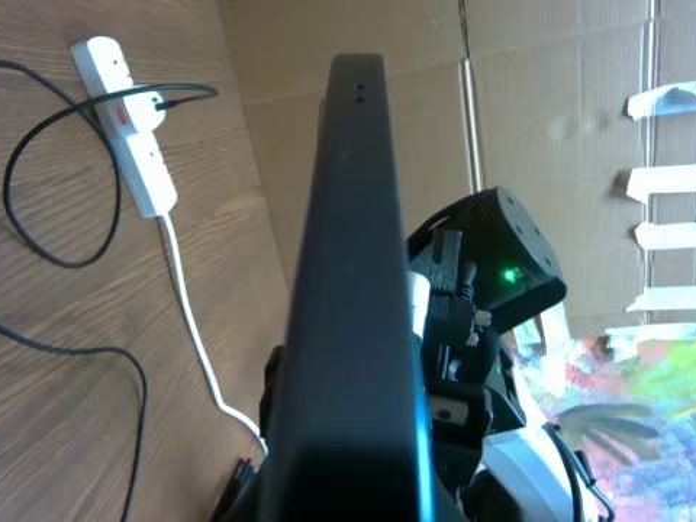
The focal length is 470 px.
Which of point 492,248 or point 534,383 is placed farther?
point 534,383

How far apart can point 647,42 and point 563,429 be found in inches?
31.91

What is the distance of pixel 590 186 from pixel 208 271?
711mm

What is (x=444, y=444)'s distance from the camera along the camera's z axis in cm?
20.2

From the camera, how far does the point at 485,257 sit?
0.779 ft

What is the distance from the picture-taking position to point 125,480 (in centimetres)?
48.6

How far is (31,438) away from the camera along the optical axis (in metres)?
0.385

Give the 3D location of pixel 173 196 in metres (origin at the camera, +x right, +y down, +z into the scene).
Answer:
(-0.228, -0.084, 0.606)

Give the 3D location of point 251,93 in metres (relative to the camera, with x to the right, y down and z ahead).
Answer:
(-0.193, -0.333, 0.931)

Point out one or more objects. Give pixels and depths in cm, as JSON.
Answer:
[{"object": "socket", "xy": [135, 145], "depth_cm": 54.1}]

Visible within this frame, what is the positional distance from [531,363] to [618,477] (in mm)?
379

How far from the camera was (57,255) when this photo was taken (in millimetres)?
437

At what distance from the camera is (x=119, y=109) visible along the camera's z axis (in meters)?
0.501

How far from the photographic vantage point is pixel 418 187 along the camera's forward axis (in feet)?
3.103

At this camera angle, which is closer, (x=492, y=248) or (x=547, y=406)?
(x=492, y=248)

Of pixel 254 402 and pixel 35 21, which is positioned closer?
pixel 35 21

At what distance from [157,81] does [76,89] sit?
0.566 feet

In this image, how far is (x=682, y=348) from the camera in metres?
0.989
